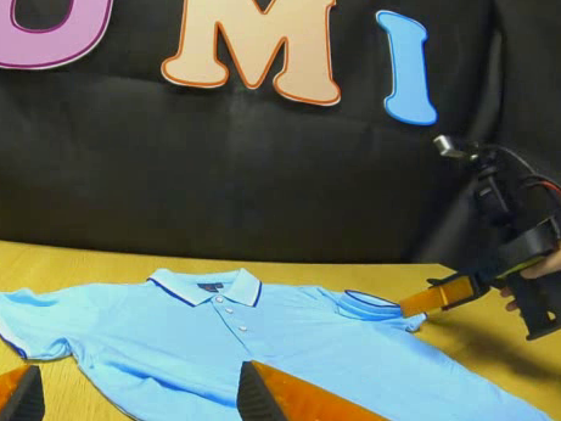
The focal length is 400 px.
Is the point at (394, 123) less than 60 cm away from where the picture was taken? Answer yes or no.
No.

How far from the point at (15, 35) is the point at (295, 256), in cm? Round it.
66 cm

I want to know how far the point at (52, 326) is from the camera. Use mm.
Close to 315 mm.

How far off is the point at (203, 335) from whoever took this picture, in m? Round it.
About 0.38 m.

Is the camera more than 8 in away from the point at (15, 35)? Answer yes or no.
Yes.

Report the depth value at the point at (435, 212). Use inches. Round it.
Looks like 34 in.

